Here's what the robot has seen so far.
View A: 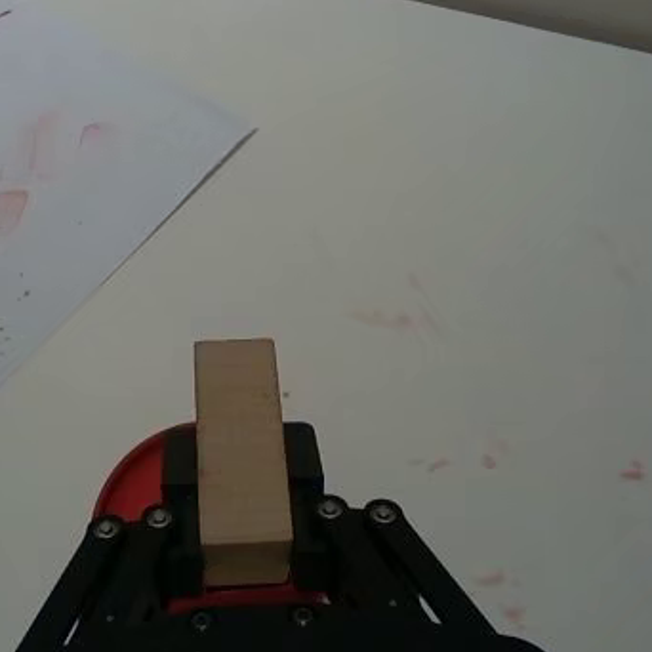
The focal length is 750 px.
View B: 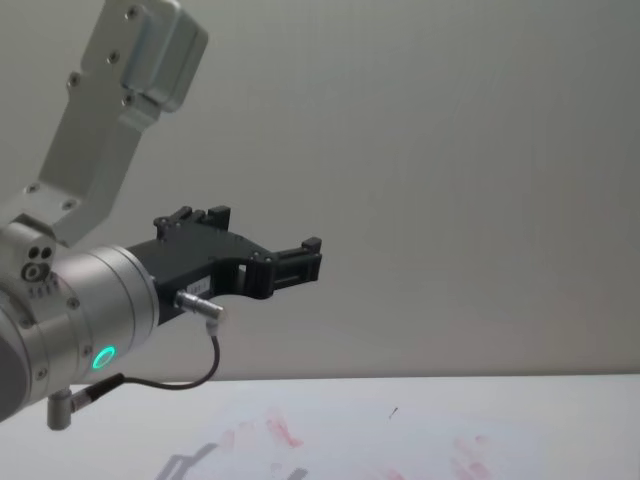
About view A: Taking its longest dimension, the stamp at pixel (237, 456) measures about 2 inches.
